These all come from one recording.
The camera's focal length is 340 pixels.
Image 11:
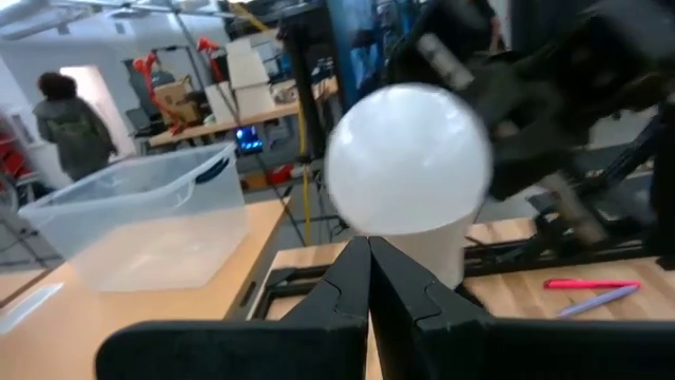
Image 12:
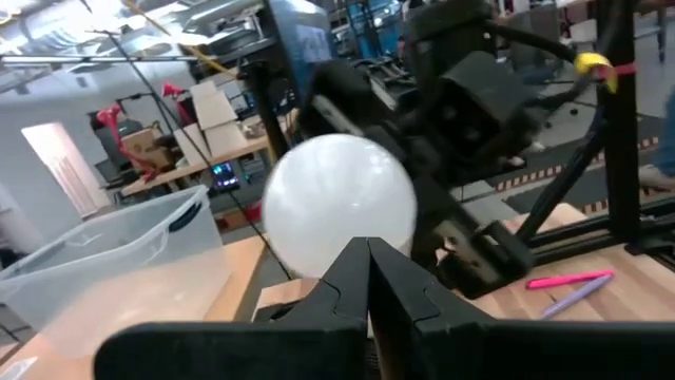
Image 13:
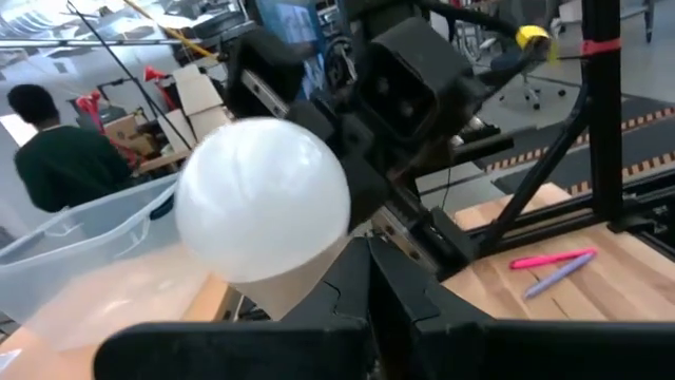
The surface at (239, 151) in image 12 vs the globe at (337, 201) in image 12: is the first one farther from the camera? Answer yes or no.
Yes.
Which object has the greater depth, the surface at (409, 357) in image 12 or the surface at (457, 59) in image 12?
The surface at (457, 59) in image 12.
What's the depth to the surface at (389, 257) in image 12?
87 millimeters.
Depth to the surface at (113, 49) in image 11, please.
4750 millimeters.
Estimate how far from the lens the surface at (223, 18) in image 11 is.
5077 millimeters.
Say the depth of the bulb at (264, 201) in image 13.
131 millimeters.
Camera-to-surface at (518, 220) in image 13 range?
689 millimeters.
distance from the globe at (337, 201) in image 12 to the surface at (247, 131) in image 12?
2427 millimeters.
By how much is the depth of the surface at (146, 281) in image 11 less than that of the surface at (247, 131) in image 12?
1597 millimeters.
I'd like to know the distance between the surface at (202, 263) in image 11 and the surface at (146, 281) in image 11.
153 millimeters.
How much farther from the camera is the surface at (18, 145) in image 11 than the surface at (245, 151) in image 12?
2258 millimeters.
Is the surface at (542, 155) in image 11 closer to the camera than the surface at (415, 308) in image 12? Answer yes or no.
No.
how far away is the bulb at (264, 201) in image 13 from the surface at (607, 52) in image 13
607 millimeters.
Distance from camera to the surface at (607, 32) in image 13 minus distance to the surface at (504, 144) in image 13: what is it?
-532 millimeters.
